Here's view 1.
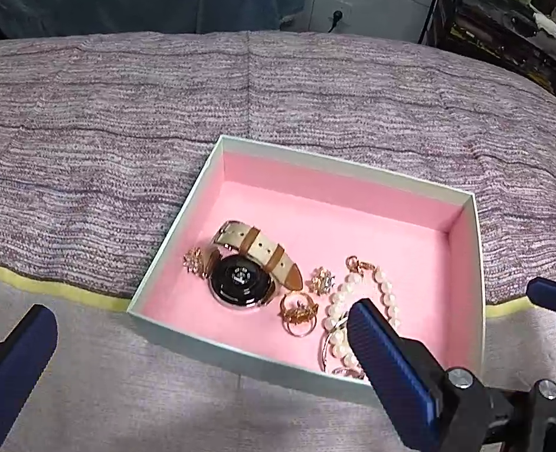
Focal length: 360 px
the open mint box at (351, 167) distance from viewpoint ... 25.7 centimetres
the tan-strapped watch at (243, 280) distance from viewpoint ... 23.8 centimetres
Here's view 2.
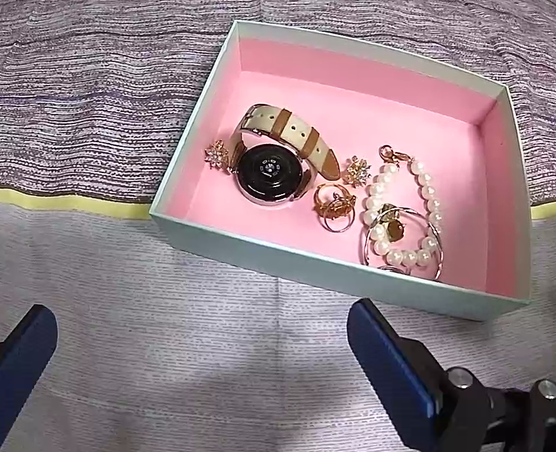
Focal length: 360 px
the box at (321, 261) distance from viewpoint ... 16.0 centimetres
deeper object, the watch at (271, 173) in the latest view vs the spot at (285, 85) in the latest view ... the spot at (285, 85) in the latest view
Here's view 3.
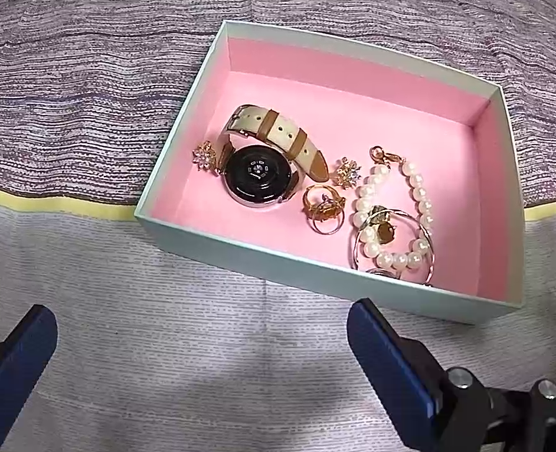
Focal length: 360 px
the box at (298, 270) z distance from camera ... 17.0 centimetres
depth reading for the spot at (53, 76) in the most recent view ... 23.9 centimetres
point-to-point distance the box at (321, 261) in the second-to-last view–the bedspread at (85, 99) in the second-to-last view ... 21.4 centimetres
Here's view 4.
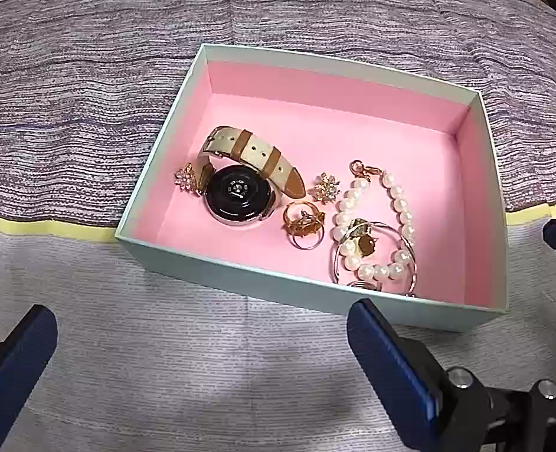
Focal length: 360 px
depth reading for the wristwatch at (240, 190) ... 22.0 centimetres
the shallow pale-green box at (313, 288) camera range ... 16.4 centimetres
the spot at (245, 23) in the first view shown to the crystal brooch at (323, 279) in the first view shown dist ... 86.0 centimetres
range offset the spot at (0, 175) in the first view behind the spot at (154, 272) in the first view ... 6.4 centimetres
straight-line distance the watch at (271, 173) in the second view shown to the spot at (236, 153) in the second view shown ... 2.4 centimetres
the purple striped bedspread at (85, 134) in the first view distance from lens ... 30.6 centimetres
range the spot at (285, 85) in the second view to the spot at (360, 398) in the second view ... 21.4 centimetres
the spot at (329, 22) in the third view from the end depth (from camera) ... 28.6 centimetres
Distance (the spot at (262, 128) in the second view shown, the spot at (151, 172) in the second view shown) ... 9.1 centimetres
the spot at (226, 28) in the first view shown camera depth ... 85.6 centimetres
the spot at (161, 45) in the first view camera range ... 43.3 centimetres
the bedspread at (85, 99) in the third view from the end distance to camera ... 23.7 centimetres
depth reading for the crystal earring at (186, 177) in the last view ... 22.0 centimetres
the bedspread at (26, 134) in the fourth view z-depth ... 23.4 centimetres
